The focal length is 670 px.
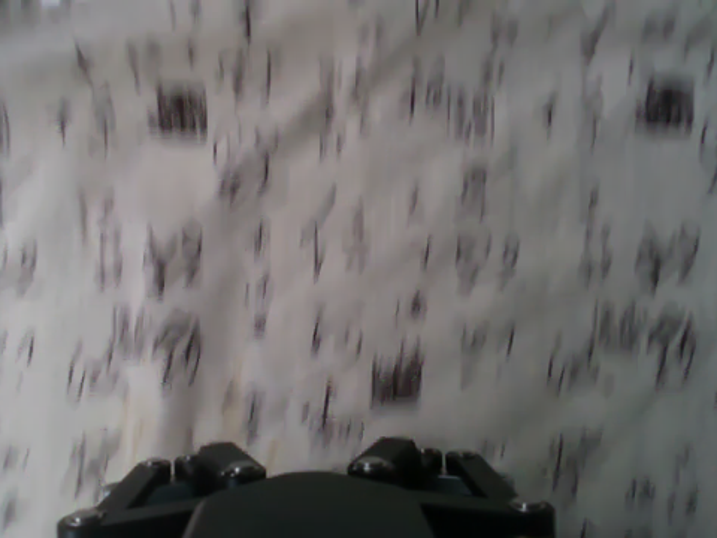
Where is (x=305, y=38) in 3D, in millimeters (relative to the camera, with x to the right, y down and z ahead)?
(-30, -130, 379)

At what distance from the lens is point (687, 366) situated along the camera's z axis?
0.43 meters

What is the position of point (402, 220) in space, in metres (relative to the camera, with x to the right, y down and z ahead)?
(0.027, -0.030, 0.420)

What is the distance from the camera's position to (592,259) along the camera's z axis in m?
0.42

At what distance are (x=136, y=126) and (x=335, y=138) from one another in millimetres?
123

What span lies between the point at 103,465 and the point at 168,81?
23.7cm

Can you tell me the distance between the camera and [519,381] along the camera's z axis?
16.66 inches

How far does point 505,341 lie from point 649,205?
0.12 m

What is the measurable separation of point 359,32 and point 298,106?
0.06 meters

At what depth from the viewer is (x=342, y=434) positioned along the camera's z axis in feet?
1.37

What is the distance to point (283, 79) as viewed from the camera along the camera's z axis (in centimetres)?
40.4

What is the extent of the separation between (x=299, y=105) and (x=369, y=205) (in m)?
0.07

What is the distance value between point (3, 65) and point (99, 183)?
0.08m

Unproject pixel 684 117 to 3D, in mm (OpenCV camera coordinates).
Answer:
(200, -93, 428)

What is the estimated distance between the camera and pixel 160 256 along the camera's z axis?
40.7 centimetres

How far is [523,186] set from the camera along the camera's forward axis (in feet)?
1.39

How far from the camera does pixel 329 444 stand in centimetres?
41.7

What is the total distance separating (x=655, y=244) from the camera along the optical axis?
0.43 meters
